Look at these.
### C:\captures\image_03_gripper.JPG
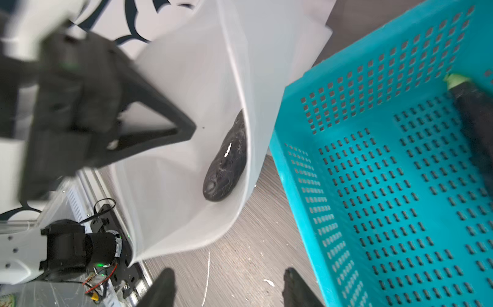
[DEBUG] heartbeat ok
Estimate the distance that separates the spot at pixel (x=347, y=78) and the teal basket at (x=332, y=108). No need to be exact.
4 centimeters
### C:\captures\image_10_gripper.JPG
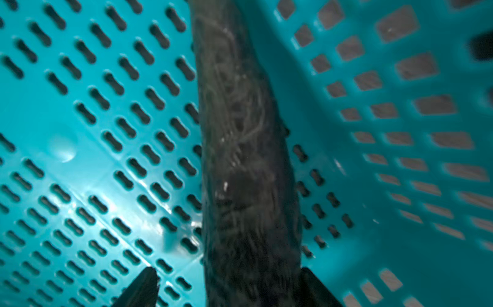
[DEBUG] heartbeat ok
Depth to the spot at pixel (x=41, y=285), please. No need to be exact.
10 centimeters
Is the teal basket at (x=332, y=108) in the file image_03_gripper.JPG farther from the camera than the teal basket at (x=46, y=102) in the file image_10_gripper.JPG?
yes
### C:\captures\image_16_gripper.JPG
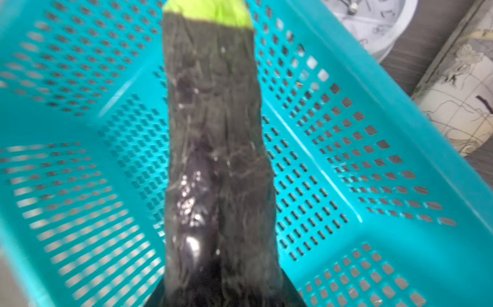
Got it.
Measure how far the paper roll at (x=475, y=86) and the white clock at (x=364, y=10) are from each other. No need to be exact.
10 centimeters
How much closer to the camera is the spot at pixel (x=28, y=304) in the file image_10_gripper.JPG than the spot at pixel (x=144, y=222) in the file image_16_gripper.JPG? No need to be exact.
12 centimeters
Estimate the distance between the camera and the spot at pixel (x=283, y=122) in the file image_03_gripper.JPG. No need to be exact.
25 centimeters
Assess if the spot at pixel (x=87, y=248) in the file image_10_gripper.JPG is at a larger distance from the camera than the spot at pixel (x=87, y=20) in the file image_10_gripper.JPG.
yes
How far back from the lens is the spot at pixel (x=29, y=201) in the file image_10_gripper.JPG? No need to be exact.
9 centimeters
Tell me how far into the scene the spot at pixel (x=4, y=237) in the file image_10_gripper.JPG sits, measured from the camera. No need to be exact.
10 centimeters
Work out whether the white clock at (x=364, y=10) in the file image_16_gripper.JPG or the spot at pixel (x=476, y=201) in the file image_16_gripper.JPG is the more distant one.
the white clock at (x=364, y=10) in the file image_16_gripper.JPG
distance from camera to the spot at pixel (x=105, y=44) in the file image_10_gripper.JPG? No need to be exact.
8 centimeters
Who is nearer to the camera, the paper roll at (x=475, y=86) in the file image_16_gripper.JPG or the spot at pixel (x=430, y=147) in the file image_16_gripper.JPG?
the spot at pixel (x=430, y=147) in the file image_16_gripper.JPG
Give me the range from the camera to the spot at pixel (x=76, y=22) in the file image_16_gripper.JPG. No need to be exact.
17 centimeters
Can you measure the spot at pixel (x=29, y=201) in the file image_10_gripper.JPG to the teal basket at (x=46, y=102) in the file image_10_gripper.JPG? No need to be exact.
5 centimeters
